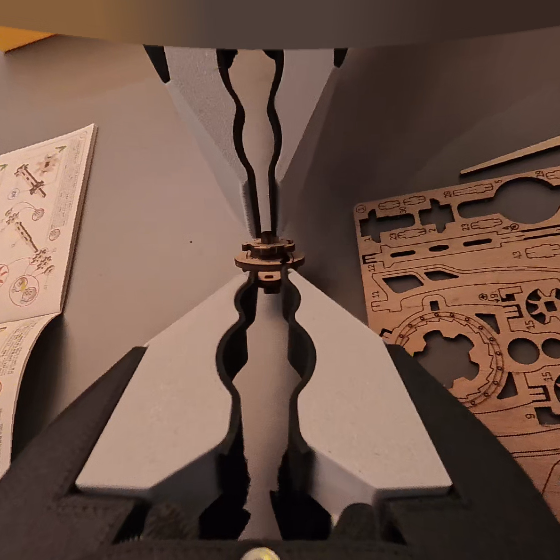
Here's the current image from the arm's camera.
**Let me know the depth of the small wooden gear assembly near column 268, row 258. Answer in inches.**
6.2 inches.

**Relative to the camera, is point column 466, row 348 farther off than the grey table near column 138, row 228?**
No.

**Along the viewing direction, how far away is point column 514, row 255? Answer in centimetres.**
I'd say 16.2 centimetres.

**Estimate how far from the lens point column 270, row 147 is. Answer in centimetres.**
It's 23.1 centimetres away.

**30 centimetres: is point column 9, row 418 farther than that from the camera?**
No.

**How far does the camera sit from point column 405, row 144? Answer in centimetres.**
Approximately 20.6 centimetres.

